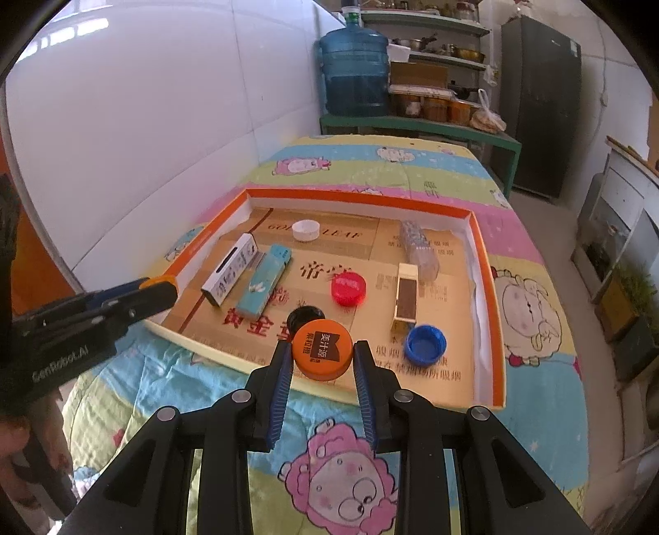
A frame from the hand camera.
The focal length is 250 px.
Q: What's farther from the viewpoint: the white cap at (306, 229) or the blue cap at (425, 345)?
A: The white cap.
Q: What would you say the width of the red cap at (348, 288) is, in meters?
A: About 0.030 meters across.
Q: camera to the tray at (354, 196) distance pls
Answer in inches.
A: That's 11.6 inches.
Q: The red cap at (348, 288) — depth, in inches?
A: Depth: 8.3 inches.
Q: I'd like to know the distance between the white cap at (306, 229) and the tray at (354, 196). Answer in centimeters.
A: I get 7.6 centimeters.
